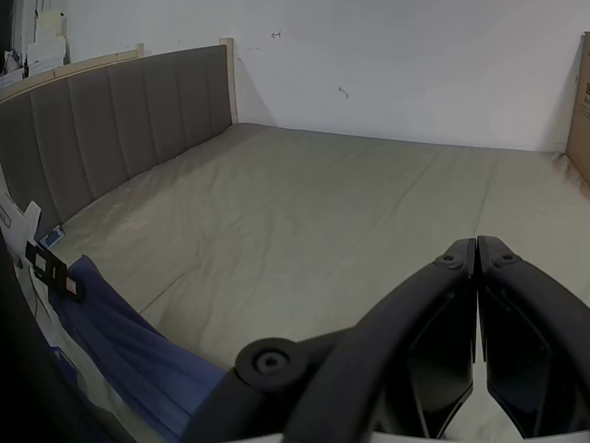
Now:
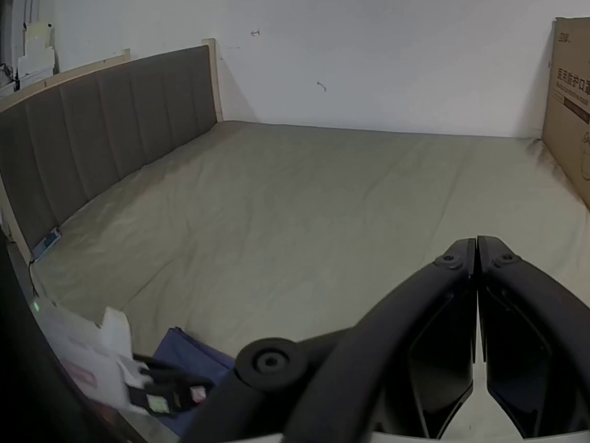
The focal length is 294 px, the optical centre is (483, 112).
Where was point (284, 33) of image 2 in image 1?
[307, 36]
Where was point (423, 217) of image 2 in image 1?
[455, 233]
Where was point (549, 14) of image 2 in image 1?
[578, 30]
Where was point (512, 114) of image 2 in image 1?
[536, 128]
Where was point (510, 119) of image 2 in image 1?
[534, 133]
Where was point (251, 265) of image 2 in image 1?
[274, 280]
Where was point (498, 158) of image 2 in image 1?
[524, 173]
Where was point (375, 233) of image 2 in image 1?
[406, 250]
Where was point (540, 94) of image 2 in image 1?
[565, 108]
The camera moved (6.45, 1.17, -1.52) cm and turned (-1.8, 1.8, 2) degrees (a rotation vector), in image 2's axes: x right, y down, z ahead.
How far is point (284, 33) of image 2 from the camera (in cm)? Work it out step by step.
Same point in image 1: (307, 36)
Lens distortion: too large to triangulate
Depth ≈ 101.1 cm
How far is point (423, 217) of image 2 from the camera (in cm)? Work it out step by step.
Same point in image 1: (455, 233)
Lens distortion: too large to triangulate
Depth ≈ 64.1 cm
